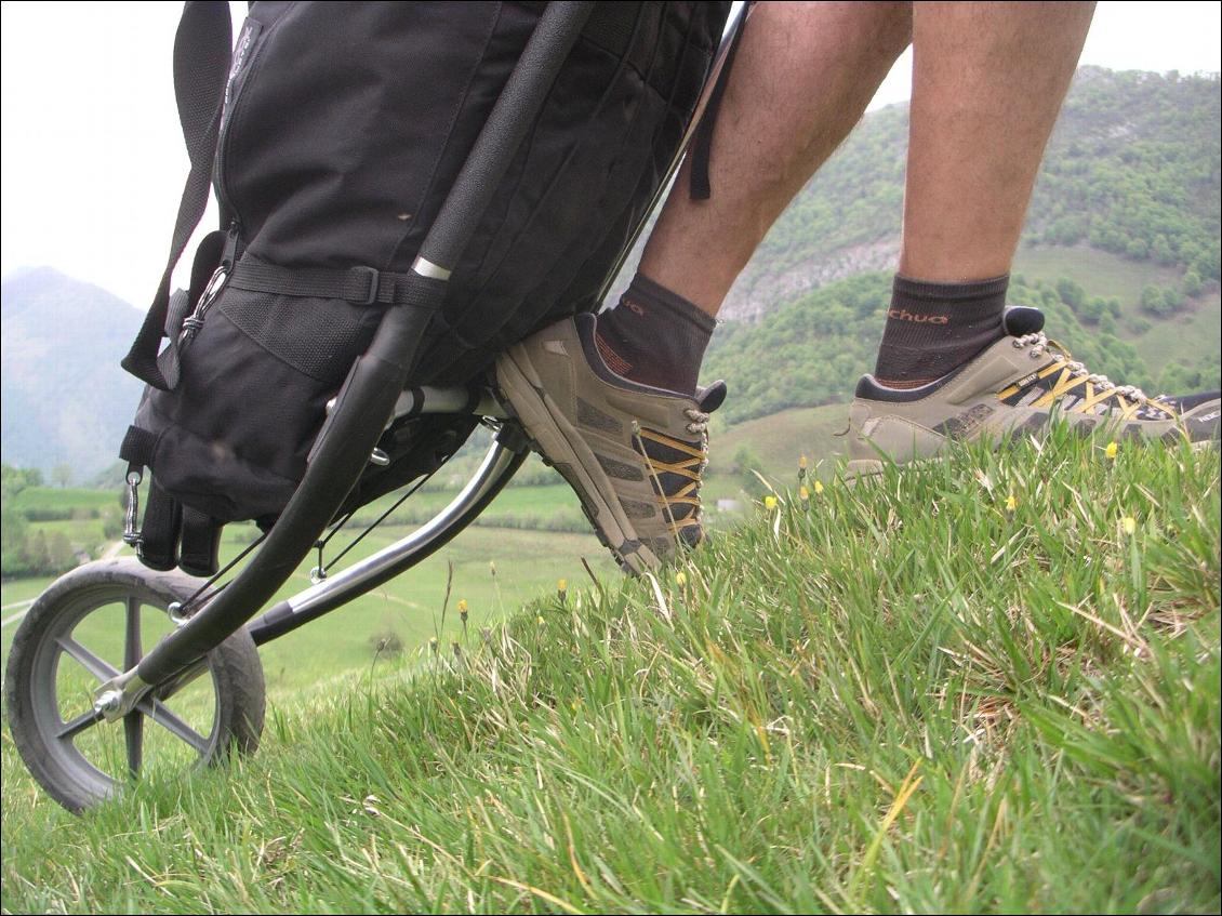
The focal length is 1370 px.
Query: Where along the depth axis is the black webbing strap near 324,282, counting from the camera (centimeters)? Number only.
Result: 110.5
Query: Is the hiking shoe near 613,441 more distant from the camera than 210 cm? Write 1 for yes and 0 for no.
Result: 0
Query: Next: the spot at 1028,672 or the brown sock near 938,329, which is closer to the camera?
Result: spot at 1028,672
